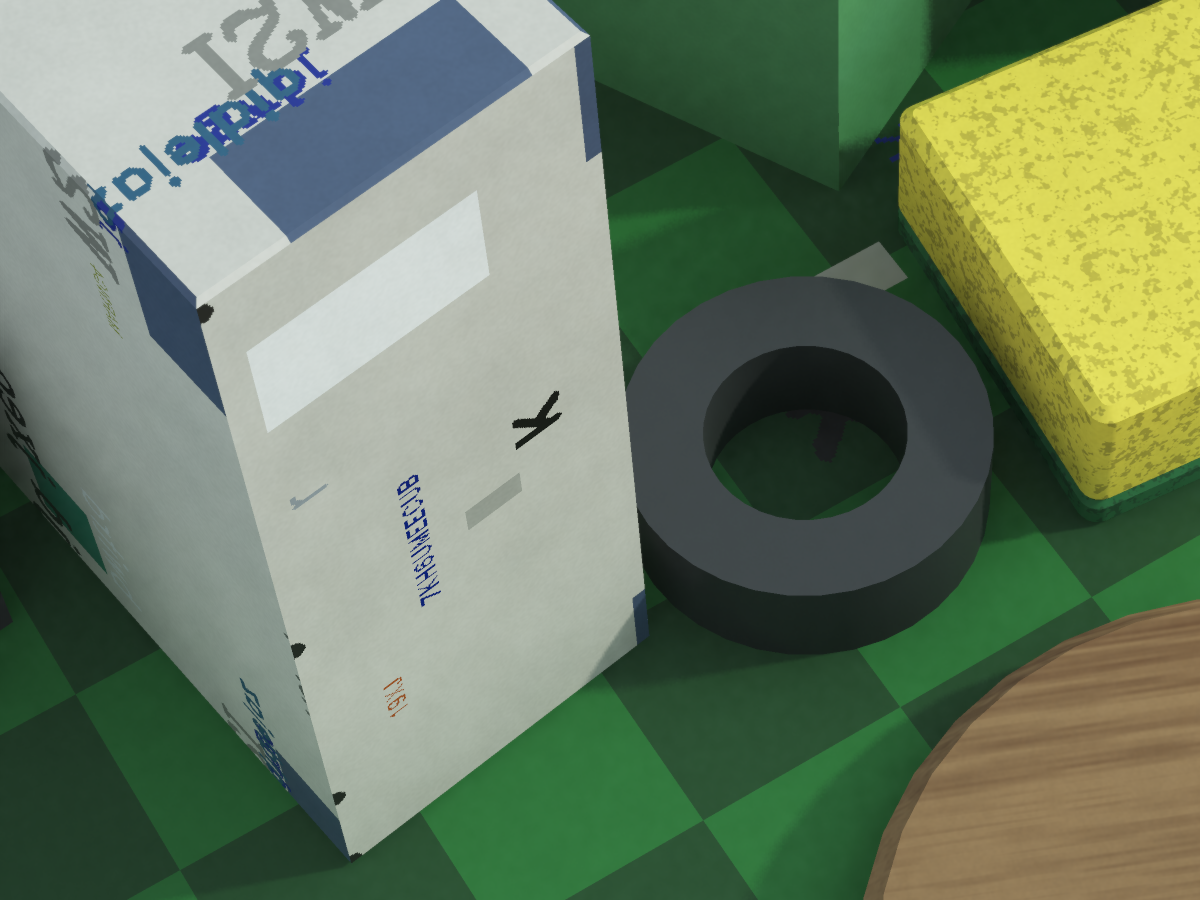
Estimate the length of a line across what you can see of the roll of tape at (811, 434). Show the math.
Actual size ≈ 6.1 cm
Opposite edges: (796, 277), (833, 652)
Apparent size = √((833 − 796)² + (652 − 277)²) = 377 px
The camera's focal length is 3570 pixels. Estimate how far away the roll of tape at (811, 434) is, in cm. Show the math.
Depth = focal length × actual size ÷ apparent size = 3570 × 6.1 ÷ 377 = 57.8 cm
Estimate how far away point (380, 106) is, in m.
0.426
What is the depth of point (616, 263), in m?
0.599
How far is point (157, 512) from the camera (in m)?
0.502
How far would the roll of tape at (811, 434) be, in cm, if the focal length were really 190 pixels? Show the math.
Depth = focal length × actual size ÷ apparent size = 190 × 6.1 ÷ 377 = 3.1 cm
